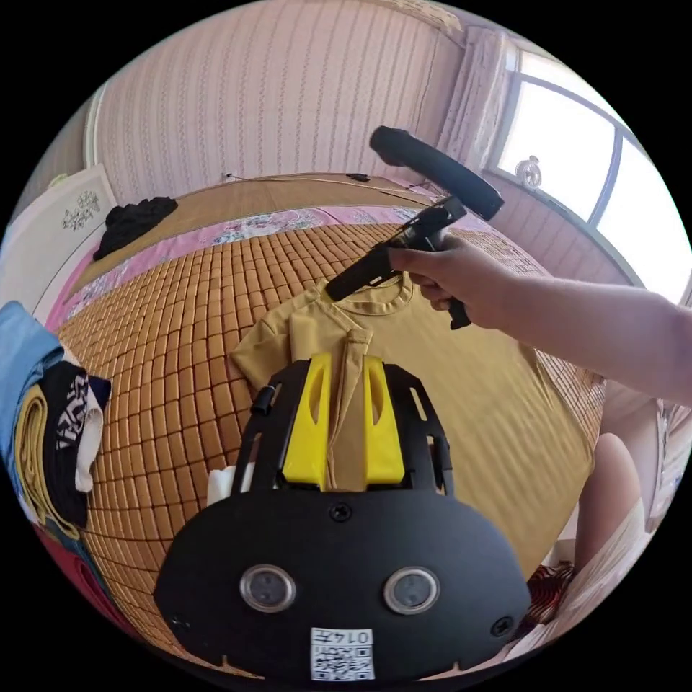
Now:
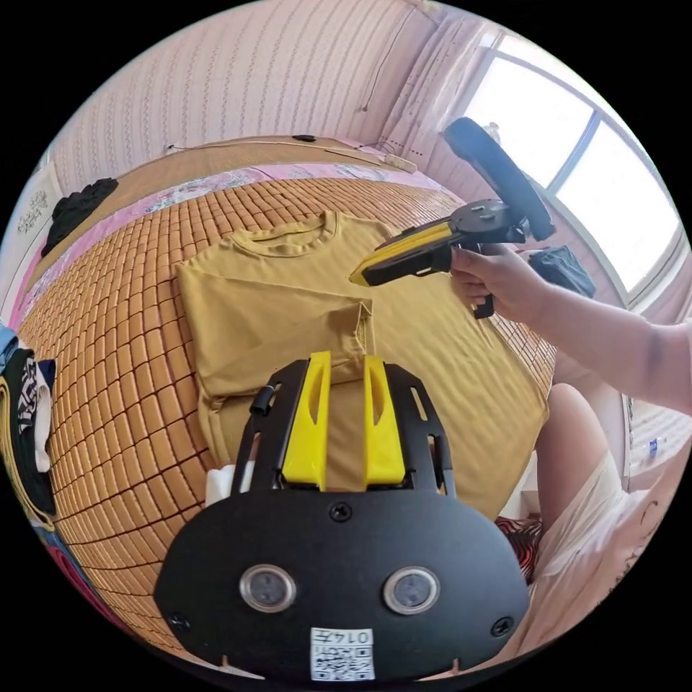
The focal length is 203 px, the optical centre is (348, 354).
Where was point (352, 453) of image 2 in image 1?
hidden
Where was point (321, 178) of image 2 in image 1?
[385, 224]
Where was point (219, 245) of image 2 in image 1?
[305, 296]
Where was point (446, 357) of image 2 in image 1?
[516, 420]
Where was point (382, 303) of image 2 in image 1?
[462, 367]
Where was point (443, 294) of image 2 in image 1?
[512, 355]
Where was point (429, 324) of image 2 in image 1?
[502, 387]
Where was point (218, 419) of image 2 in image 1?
hidden
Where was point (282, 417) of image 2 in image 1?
on the gripper
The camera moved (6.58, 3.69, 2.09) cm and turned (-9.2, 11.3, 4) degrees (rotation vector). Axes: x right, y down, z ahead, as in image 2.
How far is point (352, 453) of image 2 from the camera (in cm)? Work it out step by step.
In image 1: hidden, so can't triangulate
Depth by eye ≈ 18.5 cm
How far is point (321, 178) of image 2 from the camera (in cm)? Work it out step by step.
In image 1: (385, 224)
Lens distortion: too large to triangulate
Depth by eye ≈ 49.1 cm
